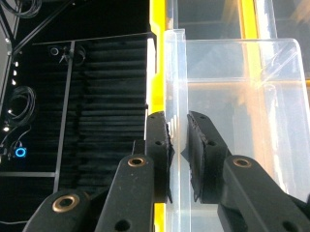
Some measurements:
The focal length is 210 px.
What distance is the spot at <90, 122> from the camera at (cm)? about 209.7 cm
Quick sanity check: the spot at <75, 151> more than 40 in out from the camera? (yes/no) yes
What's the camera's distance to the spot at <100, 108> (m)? about 2.121 m
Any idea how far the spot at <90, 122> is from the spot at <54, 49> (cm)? about 81.7 cm
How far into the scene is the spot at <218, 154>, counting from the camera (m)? about 0.084 m
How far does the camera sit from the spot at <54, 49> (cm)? about 211.7 cm
